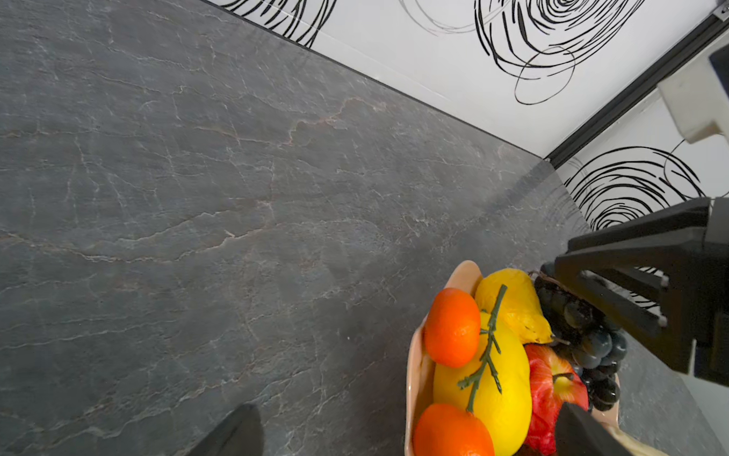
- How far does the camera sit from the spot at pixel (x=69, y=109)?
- about 0.253 meters
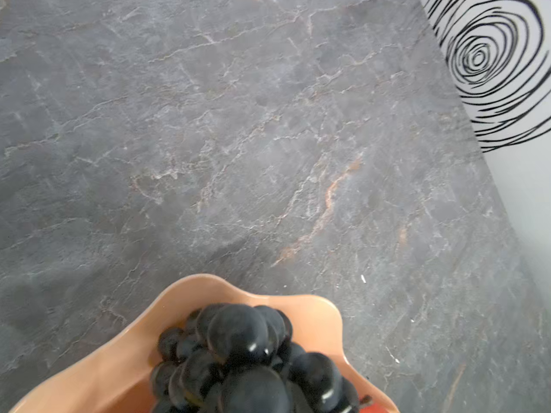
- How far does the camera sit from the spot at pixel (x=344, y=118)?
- about 0.360 meters
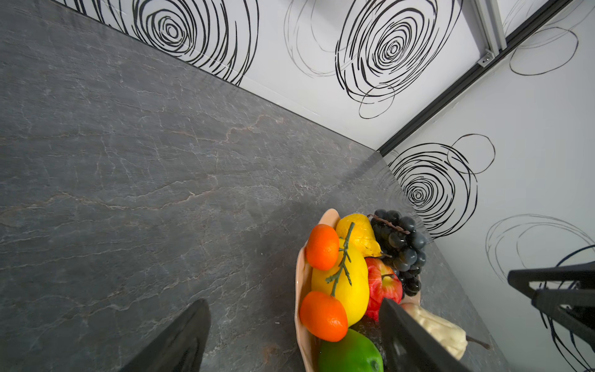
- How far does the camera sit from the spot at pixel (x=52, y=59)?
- about 0.232 meters
